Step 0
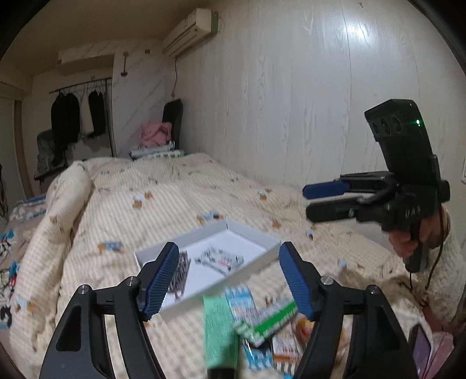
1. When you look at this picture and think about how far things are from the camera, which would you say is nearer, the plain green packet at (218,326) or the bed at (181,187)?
The plain green packet.
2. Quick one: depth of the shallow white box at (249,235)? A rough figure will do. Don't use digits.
Forty-three centimetres.
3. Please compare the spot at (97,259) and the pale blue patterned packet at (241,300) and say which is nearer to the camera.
The pale blue patterned packet at (241,300).
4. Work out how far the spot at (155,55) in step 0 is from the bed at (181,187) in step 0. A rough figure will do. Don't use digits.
Two hundred two centimetres.
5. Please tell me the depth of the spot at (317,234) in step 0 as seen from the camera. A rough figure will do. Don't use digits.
Fifty-eight centimetres.
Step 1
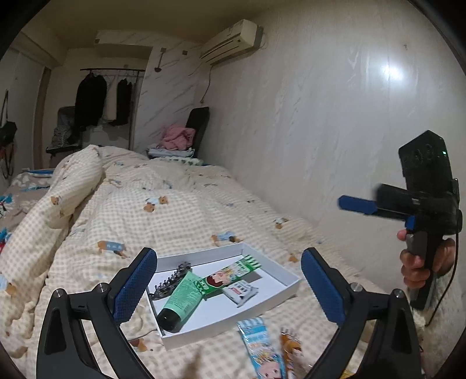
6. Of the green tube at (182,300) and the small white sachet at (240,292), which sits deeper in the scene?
The small white sachet.
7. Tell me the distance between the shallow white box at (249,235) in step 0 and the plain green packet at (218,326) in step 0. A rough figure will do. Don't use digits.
Twenty-six centimetres.
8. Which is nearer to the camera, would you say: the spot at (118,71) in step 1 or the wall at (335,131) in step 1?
The wall at (335,131) in step 1.
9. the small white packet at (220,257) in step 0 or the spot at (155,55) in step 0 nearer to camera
The small white packet at (220,257) in step 0.
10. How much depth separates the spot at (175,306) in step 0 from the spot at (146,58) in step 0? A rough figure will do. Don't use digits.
One hundred twenty-two centimetres.
